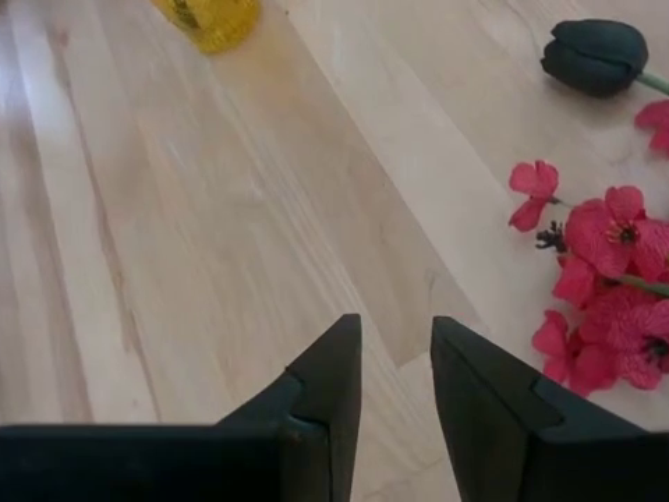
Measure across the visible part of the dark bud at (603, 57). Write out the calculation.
Actual size ≈ 4.4 cm
Opposite edges: (554, 37), (640, 73)
Size in the image = √((640 − 554)² + (73 − 37)²) = 93 px
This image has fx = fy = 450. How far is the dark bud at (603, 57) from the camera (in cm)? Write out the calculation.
Distance = focal length × actual size ÷ size in the image = 450 × 4.4 ÷ 93 = 21.3 cm
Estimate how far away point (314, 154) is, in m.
0.281
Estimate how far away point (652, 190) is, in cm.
21.0
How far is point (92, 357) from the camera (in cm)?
29.3
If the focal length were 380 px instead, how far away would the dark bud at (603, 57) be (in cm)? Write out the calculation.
Distance = focal length × actual size ÷ size in the image = 380 × 4.4 ÷ 93 = 18.0 cm
